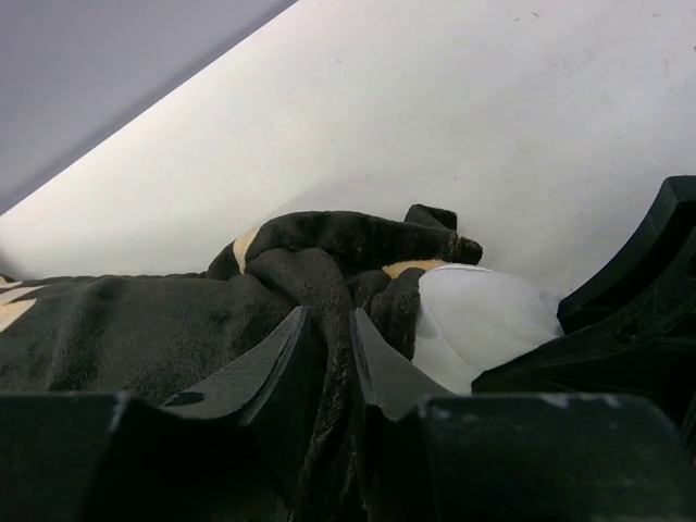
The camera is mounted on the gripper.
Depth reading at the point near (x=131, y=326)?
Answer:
9.7in
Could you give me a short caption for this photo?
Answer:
A black gripper reaches over dark, fuzzy fabric bunched up beside something white on a pale surface.
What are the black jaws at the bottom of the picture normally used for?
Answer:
They are normally used for gripping and holding things.
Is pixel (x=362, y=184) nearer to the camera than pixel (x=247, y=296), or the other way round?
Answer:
Pixel (x=247, y=296)
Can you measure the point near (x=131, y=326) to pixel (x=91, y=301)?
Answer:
1.3in
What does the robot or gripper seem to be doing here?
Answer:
It seems to be handling a piece of soft fabric, though the exact goal isn't clear from this one photo.
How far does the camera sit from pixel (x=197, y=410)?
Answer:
2.6in
